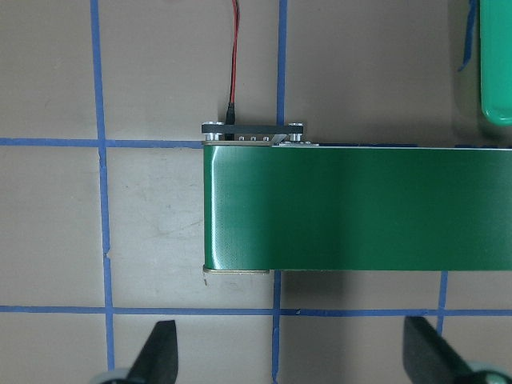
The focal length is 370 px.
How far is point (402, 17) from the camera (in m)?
0.48
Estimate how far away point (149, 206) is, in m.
0.51
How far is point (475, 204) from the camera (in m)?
0.45
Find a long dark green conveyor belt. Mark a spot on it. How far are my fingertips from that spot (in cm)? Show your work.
Where the fingertips would meet: pixel (286, 326), depth ≈ 16.0 cm
Long dark green conveyor belt: pixel (298, 207), depth ≈ 44.1 cm
Ahead = object depth − fingertip depth = 44.1 − 16.0 = 28.1 cm
Right of the fingertips ≈ 3.5 cm
Down from the fingertips ≈ -4.1 cm
Distance = √(ahead² + right² + down²) = √(28.1² + 3.5² + (-4.1)²) = 28.6 cm
